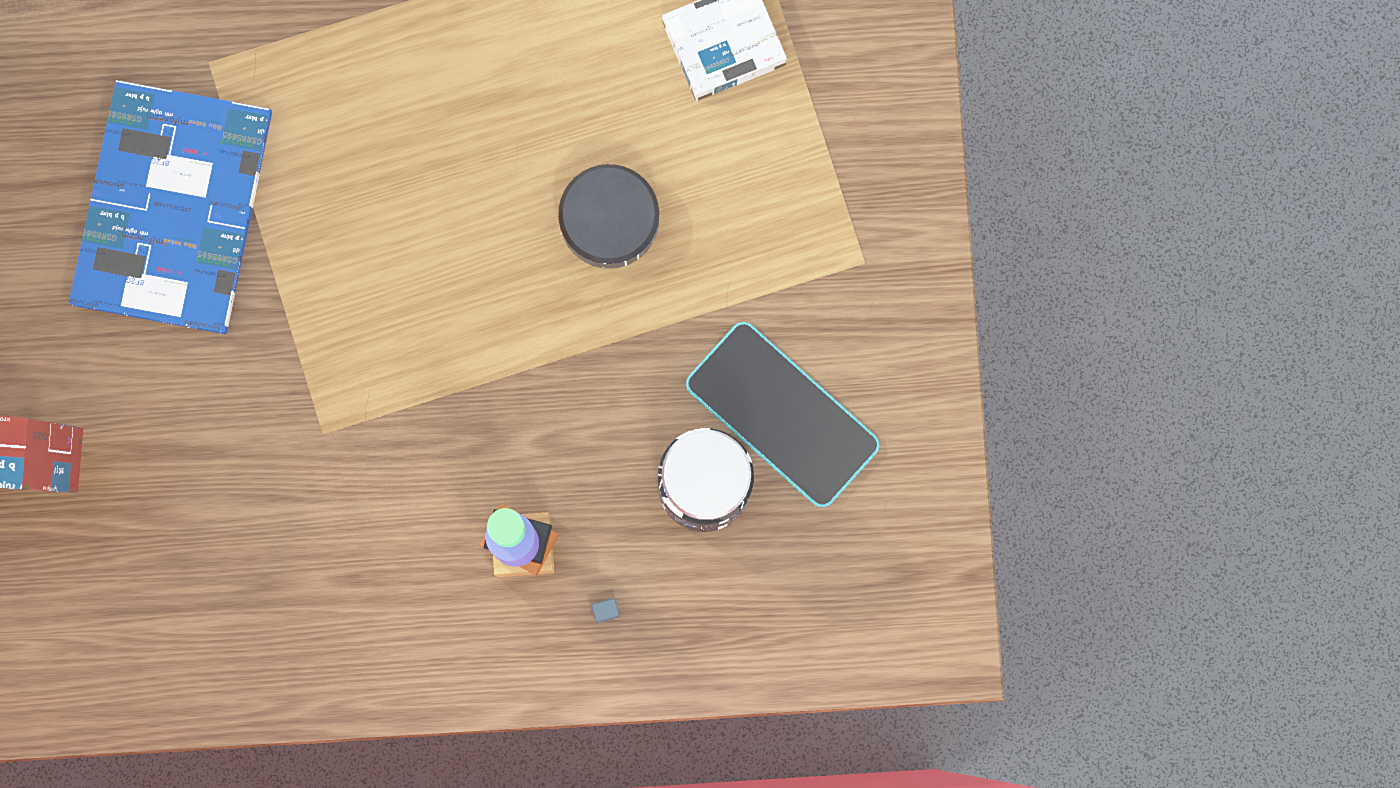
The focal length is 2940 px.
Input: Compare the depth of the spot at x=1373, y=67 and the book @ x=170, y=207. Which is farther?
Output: The spot at x=1373, y=67.
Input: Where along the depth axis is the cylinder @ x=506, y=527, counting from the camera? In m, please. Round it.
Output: 2.3 m.
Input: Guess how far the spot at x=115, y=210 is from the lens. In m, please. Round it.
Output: 2.5 m.
